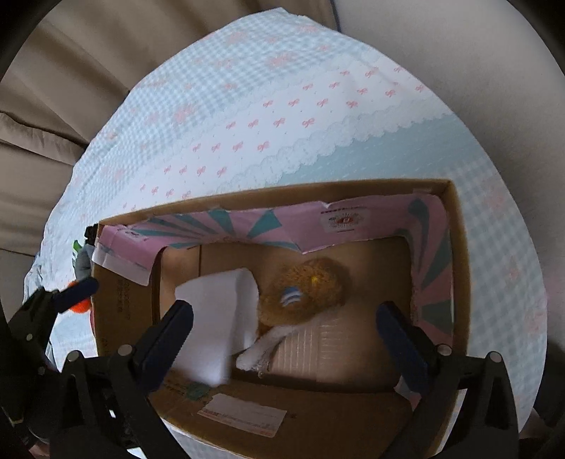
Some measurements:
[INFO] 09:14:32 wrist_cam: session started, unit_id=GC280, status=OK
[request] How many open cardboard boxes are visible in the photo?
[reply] There is one open cardboard box.
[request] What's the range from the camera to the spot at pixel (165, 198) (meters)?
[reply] 0.282
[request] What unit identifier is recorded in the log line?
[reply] GC280
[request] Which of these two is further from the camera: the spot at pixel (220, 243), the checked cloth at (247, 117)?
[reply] checked cloth at (247, 117)
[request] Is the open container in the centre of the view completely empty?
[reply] No, it is not.
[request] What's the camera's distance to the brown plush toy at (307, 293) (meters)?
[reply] 0.159
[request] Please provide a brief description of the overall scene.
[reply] An open container with a pink and teal patterned inner edge rests on a pale blue cloth decorated with small pink hearts. Inside it are a fuzzy brown item and some white material, while black gripper fingers reach in from the lower edges. Grey-beige folded fabric is visible at the upper left.
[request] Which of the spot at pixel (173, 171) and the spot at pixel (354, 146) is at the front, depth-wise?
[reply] spot at pixel (354, 146)
